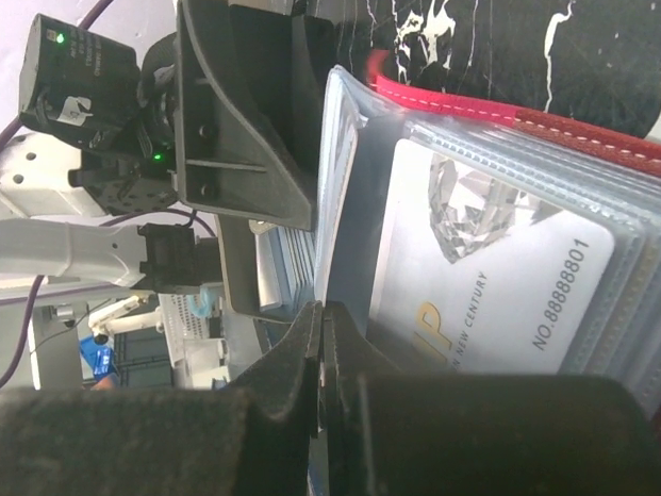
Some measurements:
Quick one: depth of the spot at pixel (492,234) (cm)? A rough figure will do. Around 9 cm.
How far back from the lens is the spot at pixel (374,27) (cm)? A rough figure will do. Maybe 21 cm.
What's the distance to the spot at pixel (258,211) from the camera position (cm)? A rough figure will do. Somewhere near 22 cm.
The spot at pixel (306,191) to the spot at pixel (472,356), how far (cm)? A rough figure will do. It comes to 12 cm.
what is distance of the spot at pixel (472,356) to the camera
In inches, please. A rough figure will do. The depth is 4 in.
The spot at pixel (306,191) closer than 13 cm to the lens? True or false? false
